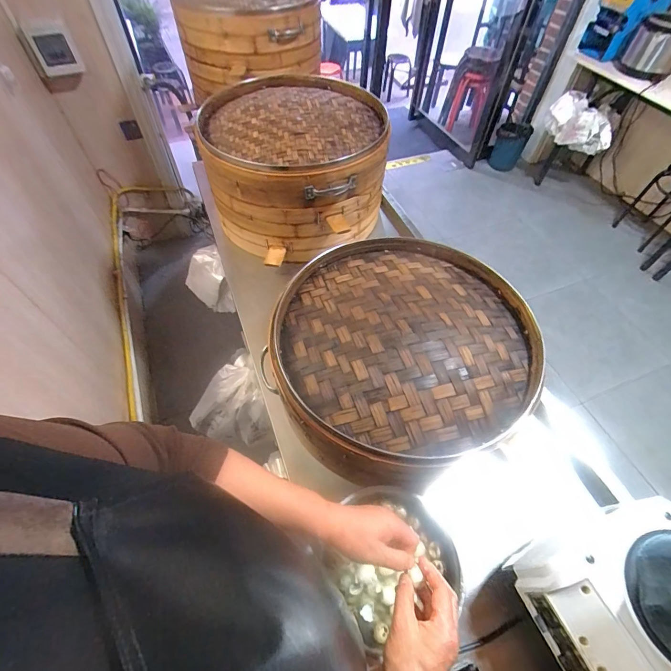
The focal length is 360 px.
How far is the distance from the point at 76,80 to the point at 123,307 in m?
0.831

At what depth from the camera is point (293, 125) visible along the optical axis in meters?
0.860

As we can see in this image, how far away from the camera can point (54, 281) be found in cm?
100.6

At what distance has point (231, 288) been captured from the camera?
1.154 m

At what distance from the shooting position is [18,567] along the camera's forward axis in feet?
0.583

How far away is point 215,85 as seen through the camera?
116.7 cm

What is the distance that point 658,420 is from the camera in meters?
1.689

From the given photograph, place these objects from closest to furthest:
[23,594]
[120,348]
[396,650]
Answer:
[23,594]
[396,650]
[120,348]

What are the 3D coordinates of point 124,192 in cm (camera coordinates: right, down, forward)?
(-102.3, -69.2, 174.7)

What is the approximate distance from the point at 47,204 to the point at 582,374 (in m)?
2.320

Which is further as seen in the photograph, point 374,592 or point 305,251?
point 305,251

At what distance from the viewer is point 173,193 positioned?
1.864m

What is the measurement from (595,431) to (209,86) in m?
2.043

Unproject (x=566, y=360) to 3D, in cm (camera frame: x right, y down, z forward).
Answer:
(119.2, 12.7, 186.3)

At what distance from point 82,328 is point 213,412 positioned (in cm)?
50.1

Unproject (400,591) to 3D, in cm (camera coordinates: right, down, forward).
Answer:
(7.6, 30.0, 42.2)

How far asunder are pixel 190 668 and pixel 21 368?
0.843 m

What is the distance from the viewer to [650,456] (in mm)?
1562

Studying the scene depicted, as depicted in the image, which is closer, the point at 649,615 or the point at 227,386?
the point at 649,615

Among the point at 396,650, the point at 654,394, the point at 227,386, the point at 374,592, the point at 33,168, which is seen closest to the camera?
the point at 396,650

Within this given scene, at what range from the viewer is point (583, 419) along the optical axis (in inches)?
64.41

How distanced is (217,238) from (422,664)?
1061 millimetres

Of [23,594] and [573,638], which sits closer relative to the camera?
[23,594]
